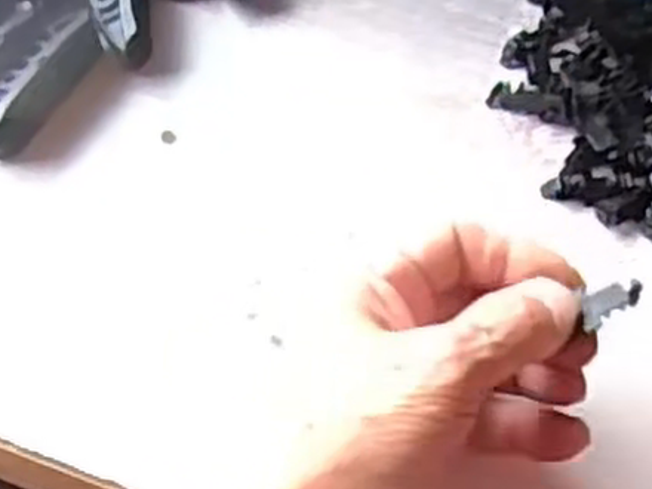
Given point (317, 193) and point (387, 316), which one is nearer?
point (387, 316)

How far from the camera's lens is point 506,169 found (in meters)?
0.438

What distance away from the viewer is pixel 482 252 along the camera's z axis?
34.6 cm

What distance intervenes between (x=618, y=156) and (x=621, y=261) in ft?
0.135

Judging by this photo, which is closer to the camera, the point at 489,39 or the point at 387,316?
the point at 387,316

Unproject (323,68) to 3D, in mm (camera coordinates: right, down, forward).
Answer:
(-1, -73, 450)

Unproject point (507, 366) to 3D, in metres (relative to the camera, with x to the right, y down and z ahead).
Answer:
(0.051, 0.035, 0.312)

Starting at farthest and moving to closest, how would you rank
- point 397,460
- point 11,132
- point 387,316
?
point 11,132 → point 387,316 → point 397,460

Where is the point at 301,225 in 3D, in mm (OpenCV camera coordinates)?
(-10, -7, 413)

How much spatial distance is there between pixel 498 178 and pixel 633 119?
0.057 m

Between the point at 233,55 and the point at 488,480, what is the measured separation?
0.198 metres

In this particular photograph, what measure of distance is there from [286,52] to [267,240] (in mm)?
90

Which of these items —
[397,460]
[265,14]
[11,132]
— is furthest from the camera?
[265,14]

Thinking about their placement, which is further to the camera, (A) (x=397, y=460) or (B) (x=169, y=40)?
(B) (x=169, y=40)

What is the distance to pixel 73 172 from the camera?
40.9 cm

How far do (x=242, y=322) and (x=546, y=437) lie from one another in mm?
113

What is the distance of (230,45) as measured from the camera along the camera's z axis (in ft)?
1.463

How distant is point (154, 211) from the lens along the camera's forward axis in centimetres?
40.9

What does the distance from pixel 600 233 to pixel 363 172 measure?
94 millimetres

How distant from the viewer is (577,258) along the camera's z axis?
1.409ft

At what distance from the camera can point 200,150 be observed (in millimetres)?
422

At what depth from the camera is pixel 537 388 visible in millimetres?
352

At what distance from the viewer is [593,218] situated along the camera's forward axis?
43.2 cm
